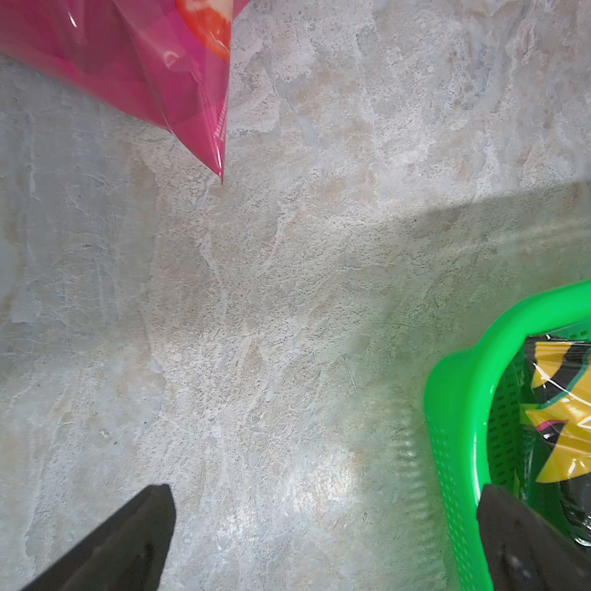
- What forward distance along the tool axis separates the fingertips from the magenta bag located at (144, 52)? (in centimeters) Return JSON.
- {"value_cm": 9.5}
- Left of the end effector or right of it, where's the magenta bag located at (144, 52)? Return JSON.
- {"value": "left"}
